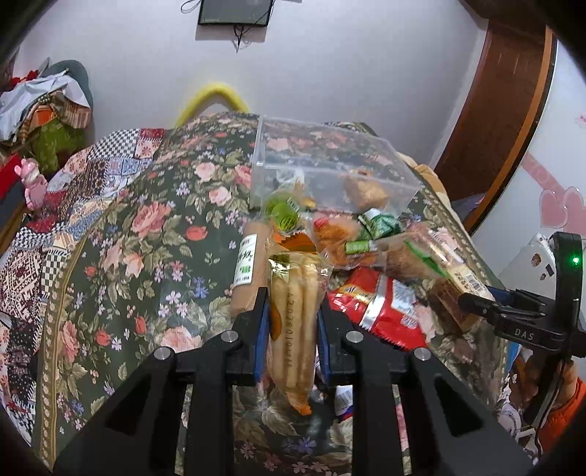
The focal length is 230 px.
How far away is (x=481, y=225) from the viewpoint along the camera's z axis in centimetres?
105.1

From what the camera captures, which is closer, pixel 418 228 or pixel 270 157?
pixel 418 228

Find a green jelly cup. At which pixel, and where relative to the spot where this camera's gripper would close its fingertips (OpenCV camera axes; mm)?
(282,214), offset (-13, -61, 142)

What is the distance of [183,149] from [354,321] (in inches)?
18.09

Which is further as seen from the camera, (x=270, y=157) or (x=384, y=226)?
(x=270, y=157)

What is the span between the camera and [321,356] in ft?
0.246

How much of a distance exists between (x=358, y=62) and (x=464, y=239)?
1.453m

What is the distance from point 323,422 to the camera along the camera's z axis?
5.41 inches

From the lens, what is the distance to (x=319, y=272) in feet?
0.339

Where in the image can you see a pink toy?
[33,183]

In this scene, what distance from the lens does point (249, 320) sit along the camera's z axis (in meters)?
0.088

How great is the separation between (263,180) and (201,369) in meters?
0.245

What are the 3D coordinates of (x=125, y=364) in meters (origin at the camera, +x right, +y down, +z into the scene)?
(-0.167, 0.127, 0.148)

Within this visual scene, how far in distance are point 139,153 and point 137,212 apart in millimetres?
590

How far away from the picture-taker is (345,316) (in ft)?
0.298

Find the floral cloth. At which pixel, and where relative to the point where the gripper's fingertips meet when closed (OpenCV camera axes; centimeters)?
[154,234], offset (-17.7, -3.7, 11.7)

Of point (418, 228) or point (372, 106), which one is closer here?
point (418, 228)

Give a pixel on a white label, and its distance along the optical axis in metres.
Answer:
[249, 267], 0.207 metres

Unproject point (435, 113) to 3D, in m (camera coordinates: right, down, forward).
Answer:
(1.329, -1.152, 1.570)

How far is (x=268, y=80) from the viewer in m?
1.156

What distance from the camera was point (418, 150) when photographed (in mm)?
1883
